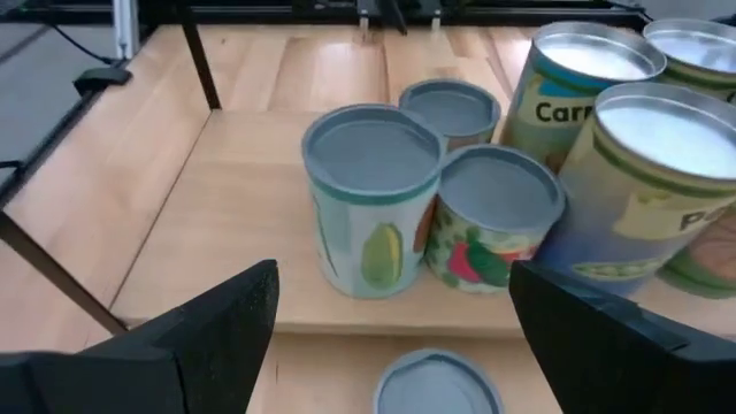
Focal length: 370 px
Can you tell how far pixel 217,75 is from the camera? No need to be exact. Looking through the camera, pixel 217,75 is about 46 centimeters away.
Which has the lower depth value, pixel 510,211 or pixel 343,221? Comparing how far pixel 510,211 and pixel 343,221 are from the camera, the nearer is pixel 343,221.
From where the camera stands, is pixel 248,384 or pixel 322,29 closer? Between pixel 248,384 and pixel 322,29, the one that comes first in depth is pixel 248,384.
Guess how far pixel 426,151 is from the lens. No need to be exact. Along the camera's viewing axis, pixel 426,151 is 17 centimeters out.
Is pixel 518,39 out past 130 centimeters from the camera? No
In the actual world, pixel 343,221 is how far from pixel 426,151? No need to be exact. Straight-line distance, pixel 343,221 to pixel 426,151: 5 centimeters.
